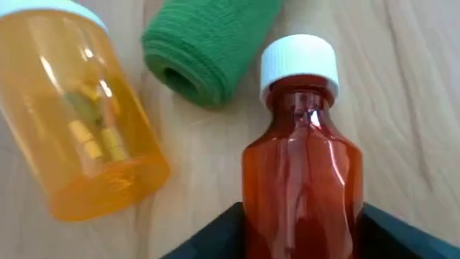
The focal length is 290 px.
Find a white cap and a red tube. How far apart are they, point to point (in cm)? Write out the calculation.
White cap: at (299, 64), depth ~ 9.4 cm
Red tube: at (300, 202), depth ~ 8.2 cm
Difference across the image ~ 4.4 cm
Depth difference = 9.4 - 8.2 = 1.2 cm
Straight-line distance = sqrt(difference across the image**2 + depth difference**2) = sqrt(4.4**2 + 1.2**2) = 4.6 cm
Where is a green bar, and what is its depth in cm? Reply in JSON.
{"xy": [206, 44], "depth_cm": 10.8}
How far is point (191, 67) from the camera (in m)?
0.11
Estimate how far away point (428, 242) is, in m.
0.07
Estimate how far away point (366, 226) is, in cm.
9.1
